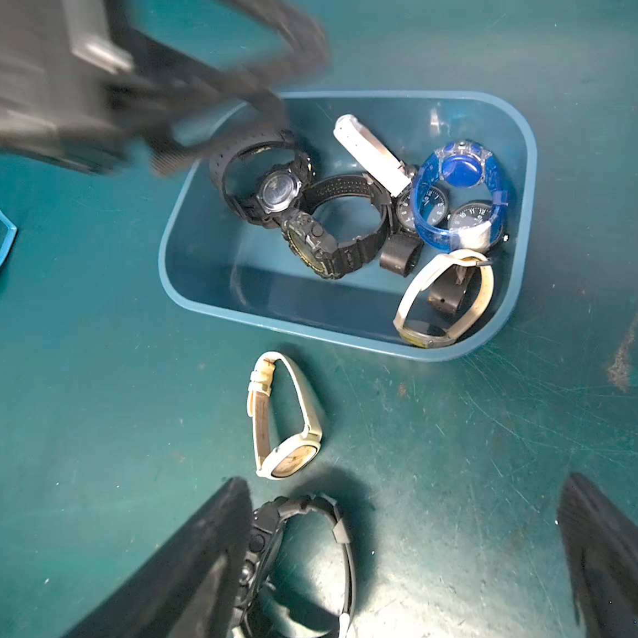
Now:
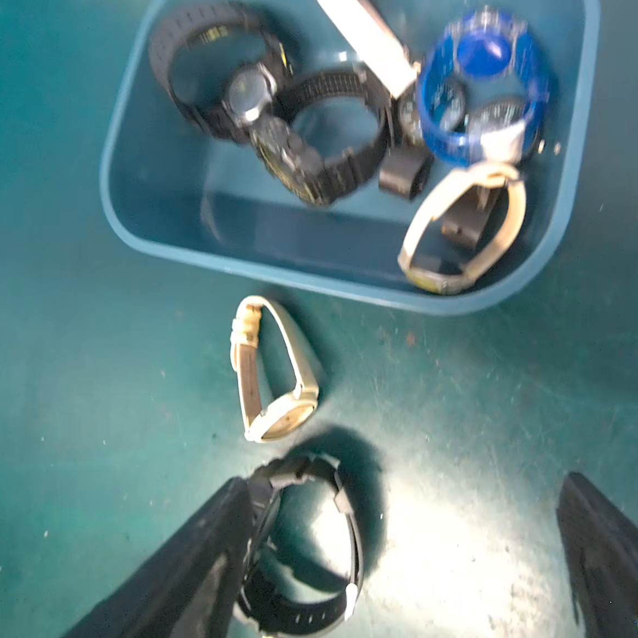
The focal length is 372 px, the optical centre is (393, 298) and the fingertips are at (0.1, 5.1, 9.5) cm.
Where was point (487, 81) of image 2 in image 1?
[464, 189]
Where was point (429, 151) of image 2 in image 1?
[419, 238]
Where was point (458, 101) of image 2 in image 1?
[442, 203]
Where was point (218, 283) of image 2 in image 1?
[238, 341]
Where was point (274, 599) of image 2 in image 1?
[271, 634]
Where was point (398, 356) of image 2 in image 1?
[391, 405]
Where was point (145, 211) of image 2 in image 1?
[190, 277]
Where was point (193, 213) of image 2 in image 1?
[225, 281]
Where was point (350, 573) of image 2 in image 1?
[343, 605]
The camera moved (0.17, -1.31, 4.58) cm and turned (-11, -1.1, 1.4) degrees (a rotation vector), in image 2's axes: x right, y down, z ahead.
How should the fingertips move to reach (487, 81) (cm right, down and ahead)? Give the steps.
Match in image 1: (464, 189)
Lens distortion: small, but non-square pixels can throw off triangulation
Estimated depth ≈ 21.6 cm
Right of the camera ≈ 5.5 cm
Down from the camera ≈ -11.7 cm
Offset = (right, down, depth) - fingertips = (5.5, -11.7, 21.6) - (0.1, 5.1, 9.5) = (5.4, -16.8, 12.1) cm
Between the fingers? no
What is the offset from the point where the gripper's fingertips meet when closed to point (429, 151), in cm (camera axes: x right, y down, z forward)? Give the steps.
Match in image 1: (419, 238)
Lens distortion: small, but non-square pixels can throw off triangulation
Estimated depth ≈ 21.1 cm
Right of the camera ≈ 2.0 cm
Down from the camera ≈ -7.8 cm
Offset = (right, down, depth) - fingertips = (2.0, -7.8, 21.1) - (0.1, 5.1, 9.5) = (1.9, -12.9, 11.6) cm
Between the fingers? no
